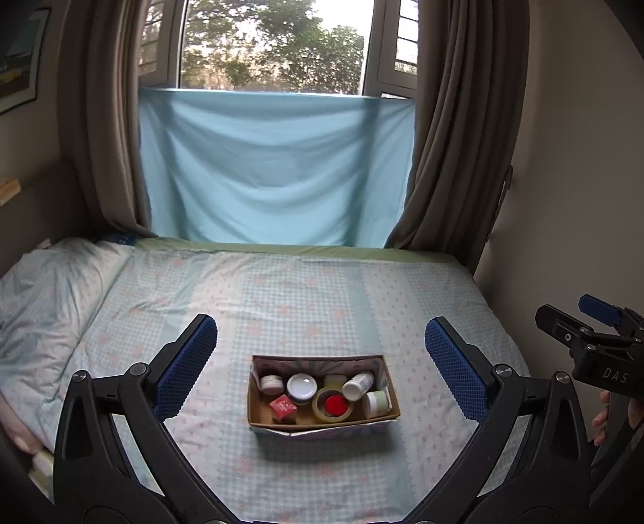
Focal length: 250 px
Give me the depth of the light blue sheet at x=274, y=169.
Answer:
About 105.0 centimetres.
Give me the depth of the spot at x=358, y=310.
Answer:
About 79.1 centimetres.
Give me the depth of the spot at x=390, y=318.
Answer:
About 77.0 centimetres.
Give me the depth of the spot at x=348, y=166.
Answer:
About 107.3 centimetres.
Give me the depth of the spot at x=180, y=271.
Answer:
About 83.2 centimetres.
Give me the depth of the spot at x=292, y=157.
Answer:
About 103.0 centimetres.
